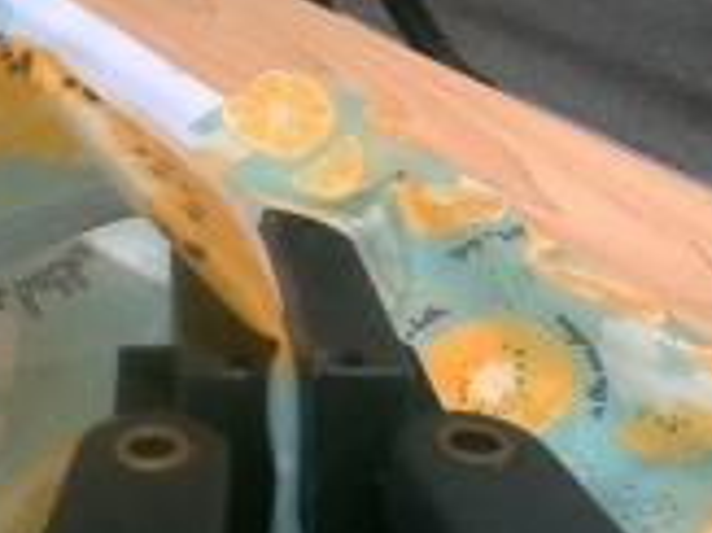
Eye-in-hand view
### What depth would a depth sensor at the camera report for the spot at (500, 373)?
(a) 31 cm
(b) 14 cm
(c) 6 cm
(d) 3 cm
a

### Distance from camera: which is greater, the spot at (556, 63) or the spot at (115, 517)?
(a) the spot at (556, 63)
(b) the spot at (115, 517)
a

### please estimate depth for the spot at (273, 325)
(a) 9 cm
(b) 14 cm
a

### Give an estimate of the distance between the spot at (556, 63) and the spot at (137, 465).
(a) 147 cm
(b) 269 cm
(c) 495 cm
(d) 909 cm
a

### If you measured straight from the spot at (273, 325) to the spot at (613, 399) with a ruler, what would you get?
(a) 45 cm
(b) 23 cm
b

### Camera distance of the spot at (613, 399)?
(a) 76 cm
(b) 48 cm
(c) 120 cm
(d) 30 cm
d

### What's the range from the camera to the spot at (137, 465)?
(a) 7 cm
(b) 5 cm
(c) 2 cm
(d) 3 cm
a

